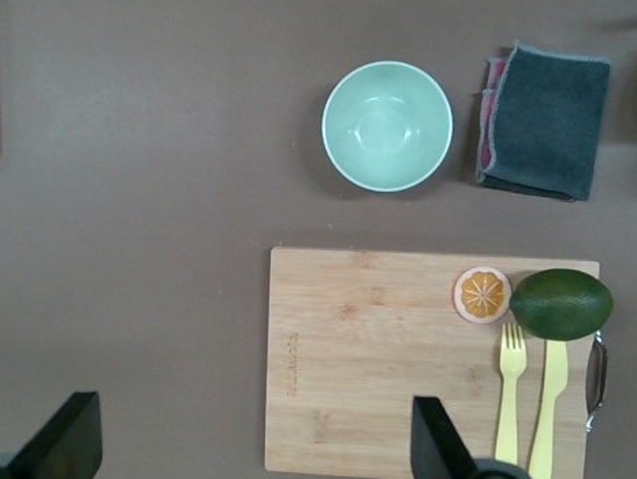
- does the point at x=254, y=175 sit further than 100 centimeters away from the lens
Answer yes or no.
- No.
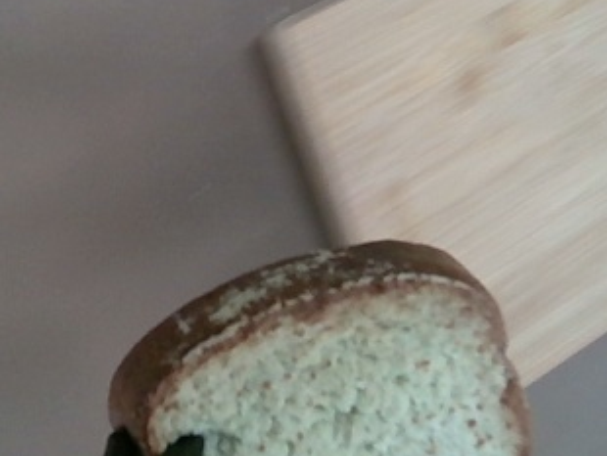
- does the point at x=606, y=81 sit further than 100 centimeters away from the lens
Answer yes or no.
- No.
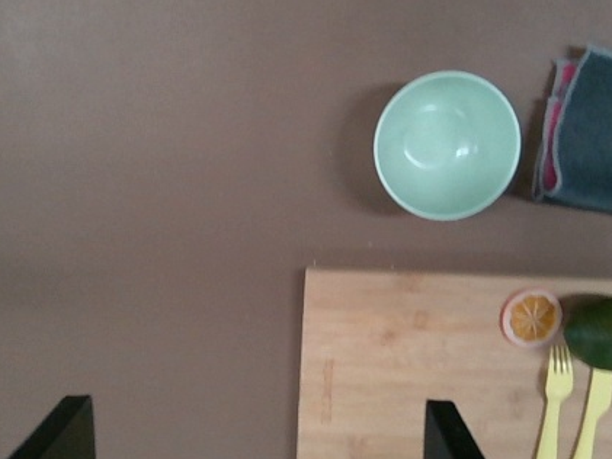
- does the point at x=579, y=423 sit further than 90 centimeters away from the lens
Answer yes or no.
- No.
